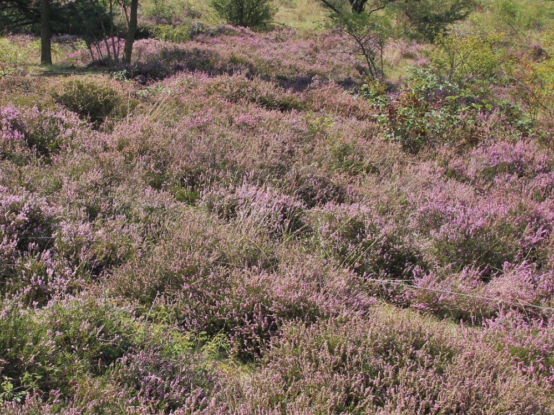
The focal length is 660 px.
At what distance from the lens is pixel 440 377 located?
4.27 m

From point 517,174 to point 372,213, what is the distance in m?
3.46

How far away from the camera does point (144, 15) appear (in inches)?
989

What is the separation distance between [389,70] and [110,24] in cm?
983

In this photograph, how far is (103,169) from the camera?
7.23 meters

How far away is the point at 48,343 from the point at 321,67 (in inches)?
620

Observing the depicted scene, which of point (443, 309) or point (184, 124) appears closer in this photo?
point (443, 309)

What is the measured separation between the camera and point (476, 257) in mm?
6857

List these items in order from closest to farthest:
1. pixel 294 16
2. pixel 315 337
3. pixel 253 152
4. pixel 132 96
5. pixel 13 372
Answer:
pixel 13 372
pixel 315 337
pixel 253 152
pixel 132 96
pixel 294 16

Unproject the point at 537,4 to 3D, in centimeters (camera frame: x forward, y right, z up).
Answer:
(3616, 1350, 1069)

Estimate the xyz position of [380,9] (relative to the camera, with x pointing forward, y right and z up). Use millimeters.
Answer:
(24552, 3699, 7281)

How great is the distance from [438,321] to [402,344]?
4.13 feet

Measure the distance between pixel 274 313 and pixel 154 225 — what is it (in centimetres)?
183

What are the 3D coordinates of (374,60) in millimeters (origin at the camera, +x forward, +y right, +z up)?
(19427, 2750, 4268)

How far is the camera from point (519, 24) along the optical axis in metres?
31.9

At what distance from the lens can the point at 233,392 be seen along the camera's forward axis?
394 centimetres

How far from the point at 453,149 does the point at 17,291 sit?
7.16 meters

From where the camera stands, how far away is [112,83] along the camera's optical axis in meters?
10.8

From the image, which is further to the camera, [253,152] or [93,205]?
[253,152]

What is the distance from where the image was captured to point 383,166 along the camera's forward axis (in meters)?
9.22

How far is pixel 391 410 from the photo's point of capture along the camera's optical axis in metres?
3.99

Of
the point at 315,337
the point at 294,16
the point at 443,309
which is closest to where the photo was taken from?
the point at 315,337

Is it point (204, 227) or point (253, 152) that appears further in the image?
point (253, 152)
